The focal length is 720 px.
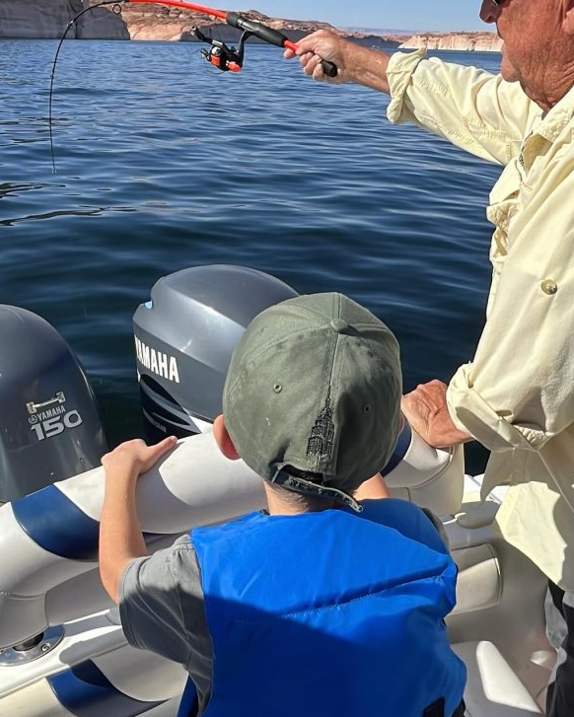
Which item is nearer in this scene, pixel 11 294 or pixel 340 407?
pixel 340 407

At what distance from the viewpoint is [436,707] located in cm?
105

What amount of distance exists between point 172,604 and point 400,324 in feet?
12.6

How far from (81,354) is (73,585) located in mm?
2678

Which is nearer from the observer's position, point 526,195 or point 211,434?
point 526,195

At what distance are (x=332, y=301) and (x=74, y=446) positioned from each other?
4.56ft

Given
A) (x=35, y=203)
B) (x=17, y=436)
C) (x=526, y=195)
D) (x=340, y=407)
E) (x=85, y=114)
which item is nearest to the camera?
(x=340, y=407)

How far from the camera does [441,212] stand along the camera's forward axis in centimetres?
737

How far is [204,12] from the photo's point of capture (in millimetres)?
3177

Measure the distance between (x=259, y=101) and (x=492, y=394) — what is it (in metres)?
15.2

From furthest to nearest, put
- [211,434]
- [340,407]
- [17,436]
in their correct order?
1. [17,436]
2. [211,434]
3. [340,407]

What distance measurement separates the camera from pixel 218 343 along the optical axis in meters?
2.35

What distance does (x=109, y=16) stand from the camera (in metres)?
70.6

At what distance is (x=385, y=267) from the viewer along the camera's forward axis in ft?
18.5

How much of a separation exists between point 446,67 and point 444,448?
1.19m

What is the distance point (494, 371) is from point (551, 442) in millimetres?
231

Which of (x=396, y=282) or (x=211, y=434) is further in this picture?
(x=396, y=282)

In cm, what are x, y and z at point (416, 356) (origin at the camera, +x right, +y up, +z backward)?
(78, 1, -436)

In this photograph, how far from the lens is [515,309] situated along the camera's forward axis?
4.04ft

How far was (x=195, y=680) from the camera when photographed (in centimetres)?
106

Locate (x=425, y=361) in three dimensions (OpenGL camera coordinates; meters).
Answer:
(0.83, -0.02, -4.32)

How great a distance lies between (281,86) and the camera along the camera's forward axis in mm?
19144

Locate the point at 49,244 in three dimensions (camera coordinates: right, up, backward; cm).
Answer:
(-191, 92, -584)
